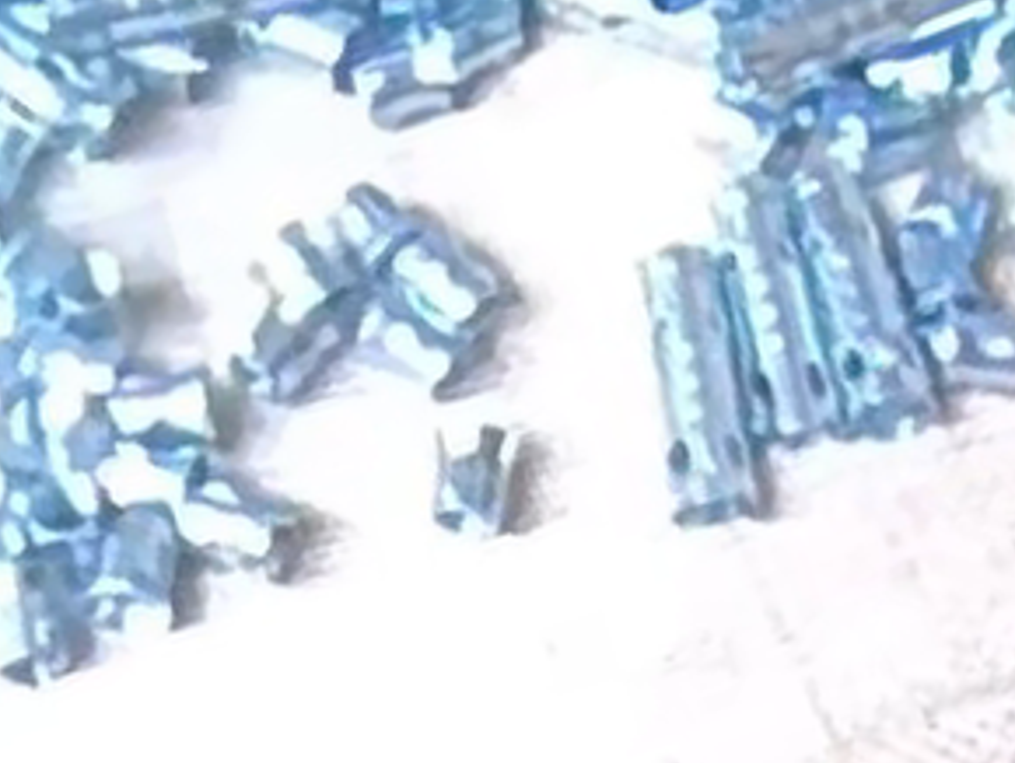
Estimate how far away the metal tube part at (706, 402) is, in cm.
33.9
